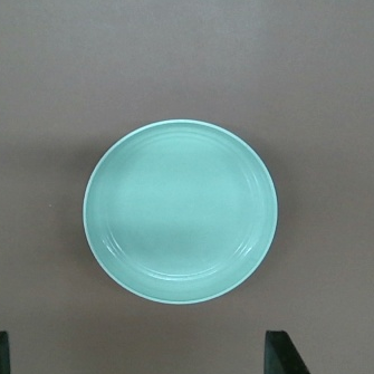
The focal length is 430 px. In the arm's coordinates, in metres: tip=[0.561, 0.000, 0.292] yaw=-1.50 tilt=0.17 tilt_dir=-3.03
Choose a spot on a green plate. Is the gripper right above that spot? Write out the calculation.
Green plate: pixel (180, 211)
Where the gripper would land: (153, 162)
Offset right in the picture ≈ 0.028 m
Offset up in the picture ≈ -0.053 m
Picture right, in the arm's axes = (cos(yaw), sin(yaw)) = (cos(-1.50), sin(-1.50)) = (0.071, -0.997)
Picture up, in the arm's axes = (-sin(yaw), cos(yaw)) = (0.997, 0.071)
Move = offset right × picture right + offset up × picture up = 0.028 × (0.071, -0.997) + (-0.053) × (0.997, 0.071) = (-0.051, -0.032) m
New position = tip + move = (0.561, 0.000) + (-0.051, -0.032) = (0.510, -0.032) m
Distance to move = √((-0.051)² + (-0.032)²) = 0.060 m
Lined up (within 0.02 m)? 0.060 ≥ 0.02, so no
